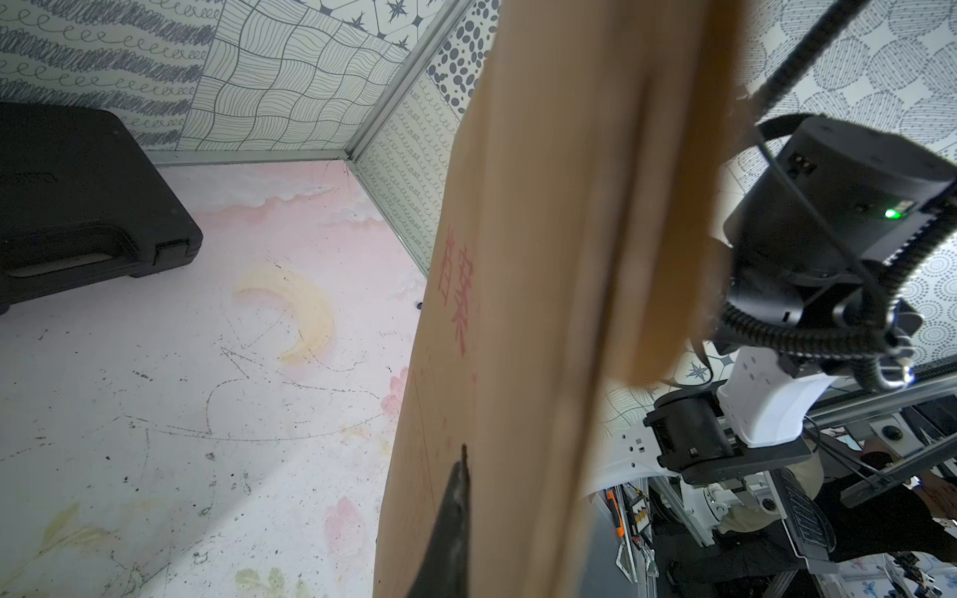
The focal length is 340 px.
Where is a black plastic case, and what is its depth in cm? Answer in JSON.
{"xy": [94, 219], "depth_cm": 34.8}
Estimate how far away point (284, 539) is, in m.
0.39
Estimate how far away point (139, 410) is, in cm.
35.2
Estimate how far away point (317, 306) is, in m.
0.56
